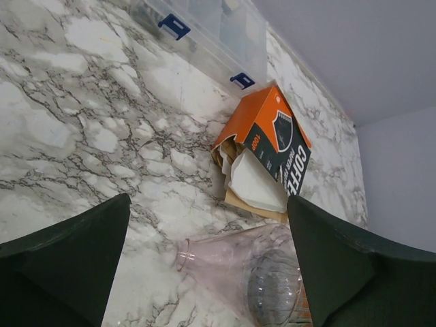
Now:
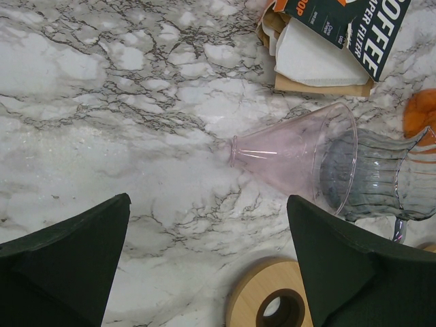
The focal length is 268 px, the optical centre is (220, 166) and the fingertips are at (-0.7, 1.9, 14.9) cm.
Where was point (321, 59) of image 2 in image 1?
[260, 186]
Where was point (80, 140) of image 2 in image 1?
[14, 212]
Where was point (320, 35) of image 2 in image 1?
[264, 168]
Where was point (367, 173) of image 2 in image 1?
[291, 290]
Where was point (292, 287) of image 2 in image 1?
out of view
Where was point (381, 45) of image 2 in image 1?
[295, 186]
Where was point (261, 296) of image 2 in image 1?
out of view
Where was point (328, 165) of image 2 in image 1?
[256, 280]
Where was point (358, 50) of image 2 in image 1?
[285, 186]
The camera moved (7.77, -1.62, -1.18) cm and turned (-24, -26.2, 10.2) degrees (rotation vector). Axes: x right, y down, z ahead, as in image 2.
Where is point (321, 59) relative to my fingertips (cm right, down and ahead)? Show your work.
Same point in image 1: (260, 186)
Lens distortion: small
With the camera's turn undone = (260, 186) rotated by (24, 26.2, -10.2) degrees = (408, 36)
Shift in x = 408 - 321 = 87 px
Pixels from centre = 408 - 220 = 188 px
Depth = (focal length * move right - pixels from centre * move ahead) / shift = (268 * 7.77 - 188 * (-1.18)) / 87 = (2082.36 - (-221.84)) / 87 = 2304.2 / 87 = 26.5 cm
Right of the camera ~ 10.0 cm
Down from the camera ~ -10.7 cm
Offset = (right, down, depth) - fingertips = (10.0, -10.7, 26.5) - (-0.7, 1.9, 14.9) = (10.7, -12.6, 11.6) cm
Between the fingers? no
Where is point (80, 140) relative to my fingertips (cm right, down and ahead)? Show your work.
Same point in image 1: (14, 212)
Lens distortion: small
With the camera's turn undone = (14, 212) rotated by (24, 26.2, -10.2) degrees = (167, 118)
Shift in x = 167 - 80 = 87 px
Pixels from centre = 167 - 220 = -53 px
Depth = (focal length * move right - pixels from centre * move ahead) / shift = (268 * 7.77 - (-53) * (-1.18)) / 87 = (2082.36 - 62.54) / 87 = 2019.82 / 87 = 23.2 cm
Right of the camera ~ -12.3 cm
Down from the camera ~ -2.3 cm
Offset = (right, down, depth) - fingertips = (-12.3, -2.3, 23.2) - (-0.7, 1.9, 14.9) = (-11.6, -4.2, 8.3) cm
Between the fingers? no
